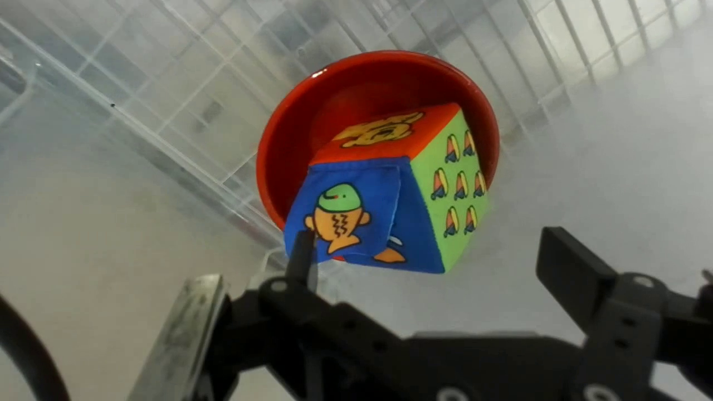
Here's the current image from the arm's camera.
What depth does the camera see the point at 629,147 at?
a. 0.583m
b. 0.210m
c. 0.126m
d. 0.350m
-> d.
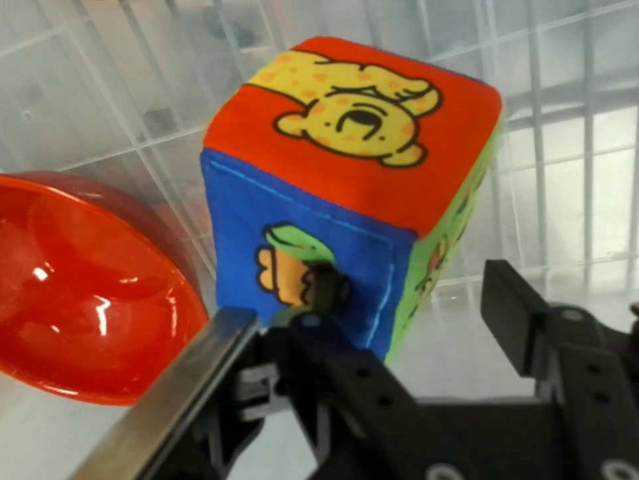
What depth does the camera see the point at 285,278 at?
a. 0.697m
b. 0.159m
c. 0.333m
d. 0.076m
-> b.
